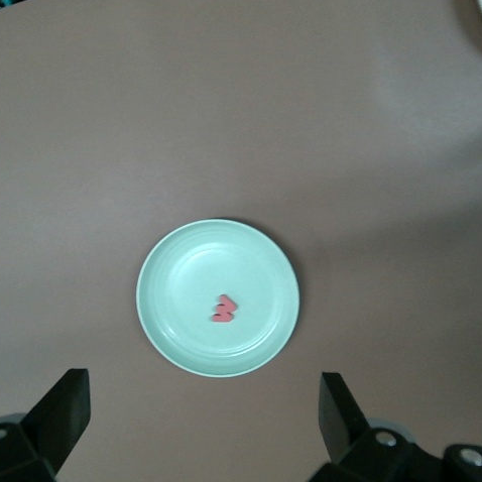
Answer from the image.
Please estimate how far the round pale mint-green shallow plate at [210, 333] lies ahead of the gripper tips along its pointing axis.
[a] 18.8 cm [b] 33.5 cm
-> b
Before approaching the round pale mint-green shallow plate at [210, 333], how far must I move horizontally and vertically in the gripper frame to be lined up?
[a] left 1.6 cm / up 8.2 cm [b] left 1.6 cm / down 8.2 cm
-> b
